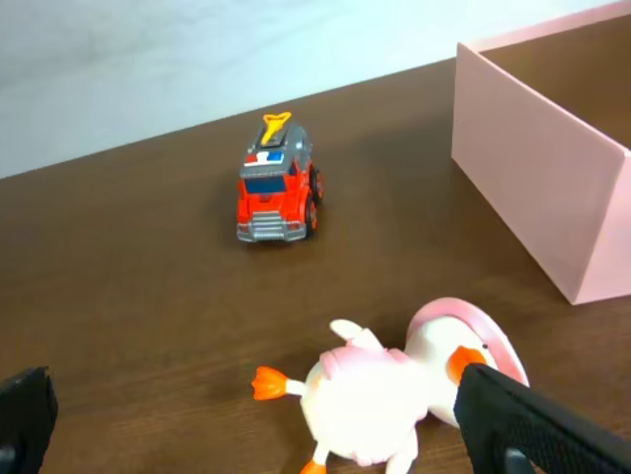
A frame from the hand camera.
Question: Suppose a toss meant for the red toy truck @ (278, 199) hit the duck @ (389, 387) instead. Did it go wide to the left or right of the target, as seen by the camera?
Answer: Right

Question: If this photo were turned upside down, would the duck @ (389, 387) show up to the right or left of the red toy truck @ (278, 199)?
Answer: Left

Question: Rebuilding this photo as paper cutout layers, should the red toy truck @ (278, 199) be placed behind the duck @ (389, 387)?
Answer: Yes

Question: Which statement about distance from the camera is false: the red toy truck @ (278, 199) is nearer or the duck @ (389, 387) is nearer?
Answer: The red toy truck is nearer

